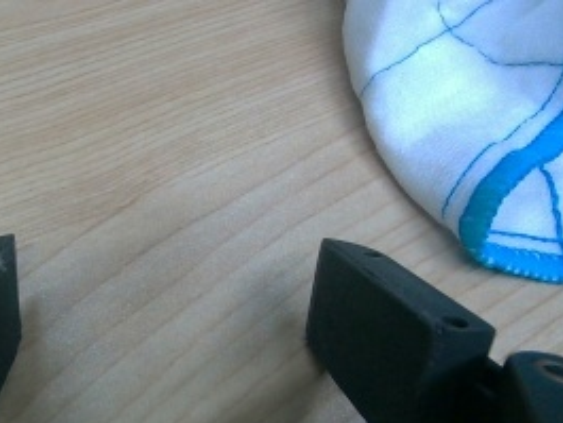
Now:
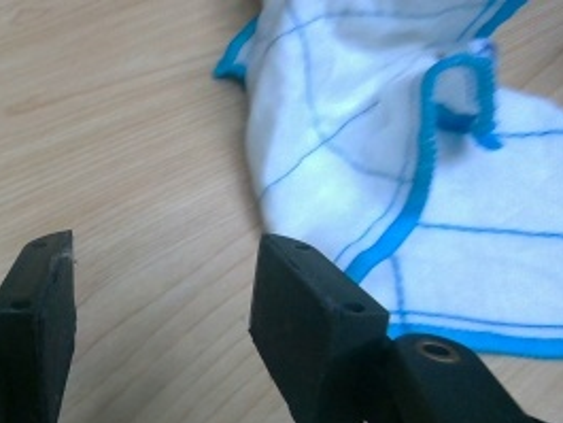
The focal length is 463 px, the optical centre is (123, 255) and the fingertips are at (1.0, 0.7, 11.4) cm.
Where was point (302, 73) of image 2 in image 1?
out of view
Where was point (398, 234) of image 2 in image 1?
out of view
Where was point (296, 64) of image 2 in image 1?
out of view
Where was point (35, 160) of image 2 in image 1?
[76, 46]
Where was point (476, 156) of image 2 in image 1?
out of view
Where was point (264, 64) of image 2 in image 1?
out of view
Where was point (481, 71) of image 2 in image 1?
out of view
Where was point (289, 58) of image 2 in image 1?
out of view
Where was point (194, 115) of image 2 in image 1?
[274, 5]
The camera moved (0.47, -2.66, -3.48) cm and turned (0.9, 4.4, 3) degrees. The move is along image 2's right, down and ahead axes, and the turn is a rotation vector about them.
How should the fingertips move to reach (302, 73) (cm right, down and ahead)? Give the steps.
In image 1: out of view, so can't triangulate
Depth by eye ≈ 17.3 cm
Right of the camera = (x - centre x) * depth / focal length = (302 - 123) * 17.3 / 463 = 6.7 cm
Down from the camera = (y - centre y) * depth / focal length = (73 - 255) * 17.3 / 463 = -6.8 cm
Offset = (right, down, depth) - fingertips = (6.7, -6.8, 17.3) - (1.0, 0.7, 11.4) = (5.7, -7.5, 5.9) cm
Would closing now pinch that exact spot? no
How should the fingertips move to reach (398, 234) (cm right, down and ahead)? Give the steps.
In image 1: out of view, so can't triangulate
Depth by eye ≈ 15.9 cm
Right of the camera = (x - centre x) * depth / focal length = (398 - 123) * 15.9 / 463 = 9.4 cm
Down from the camera = (y - centre y) * depth / focal length = (234 - 255) * 15.9 / 463 = -0.7 cm
Offset = (right, down, depth) - fingertips = (9.4, -0.7, 15.9) - (1.0, 0.7, 11.4) = (8.4, -1.4, 4.5) cm
Would closing now pinch that exact spot? no
